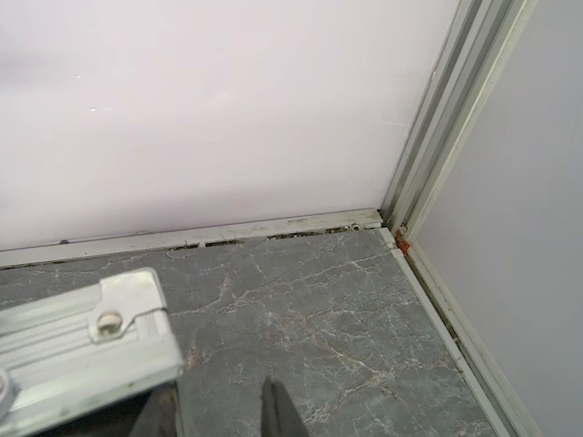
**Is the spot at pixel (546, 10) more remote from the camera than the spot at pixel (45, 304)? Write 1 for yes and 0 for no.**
1

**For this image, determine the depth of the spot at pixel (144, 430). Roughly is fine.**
72 mm

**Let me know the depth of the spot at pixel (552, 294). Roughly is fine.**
367 mm

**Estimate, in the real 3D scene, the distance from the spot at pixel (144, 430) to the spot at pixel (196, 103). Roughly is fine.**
313 mm

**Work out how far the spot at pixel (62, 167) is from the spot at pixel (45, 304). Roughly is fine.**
314 mm

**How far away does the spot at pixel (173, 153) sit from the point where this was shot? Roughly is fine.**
372 mm

